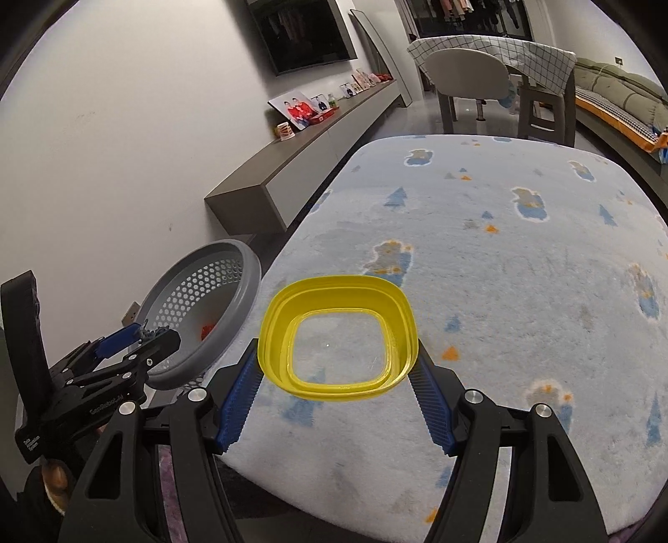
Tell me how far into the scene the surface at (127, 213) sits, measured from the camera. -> 604 mm
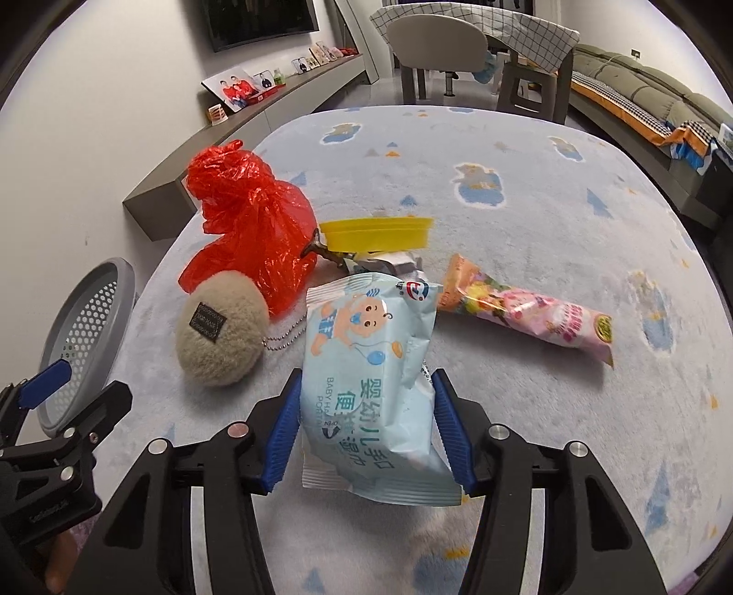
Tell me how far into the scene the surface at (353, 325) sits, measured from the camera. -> 112 mm
